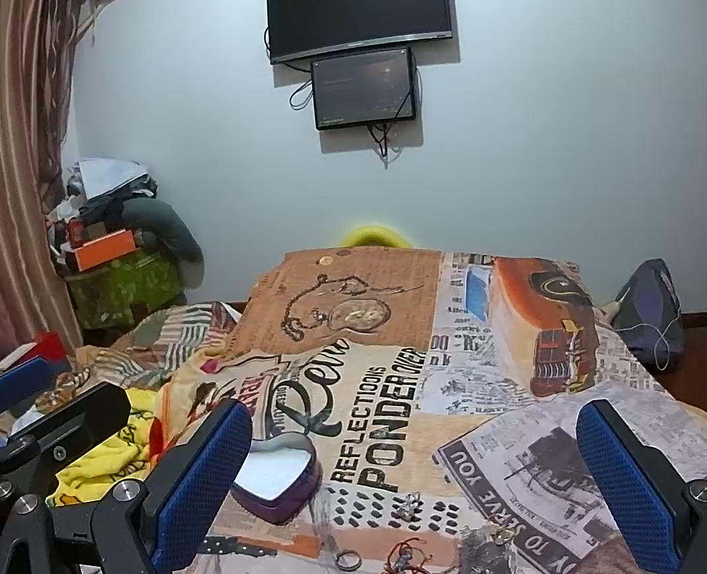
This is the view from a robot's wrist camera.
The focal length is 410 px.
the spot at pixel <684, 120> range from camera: 1.170 m
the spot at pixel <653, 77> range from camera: 1.154 m
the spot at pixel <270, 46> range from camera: 1.436 m
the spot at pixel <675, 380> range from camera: 1.159 m
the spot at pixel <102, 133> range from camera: 1.840 m
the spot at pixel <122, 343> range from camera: 1.237 m
